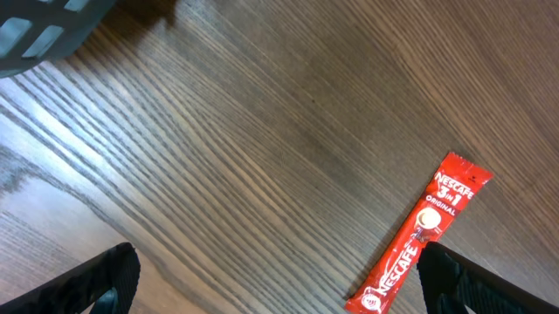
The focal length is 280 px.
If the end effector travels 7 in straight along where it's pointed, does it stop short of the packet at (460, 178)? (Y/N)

N

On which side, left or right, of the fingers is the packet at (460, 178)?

right

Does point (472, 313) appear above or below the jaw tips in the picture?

below

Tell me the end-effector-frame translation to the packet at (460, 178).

5.4 in right; 1.4 in down; 4.6 in forward

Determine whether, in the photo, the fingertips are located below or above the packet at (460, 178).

below

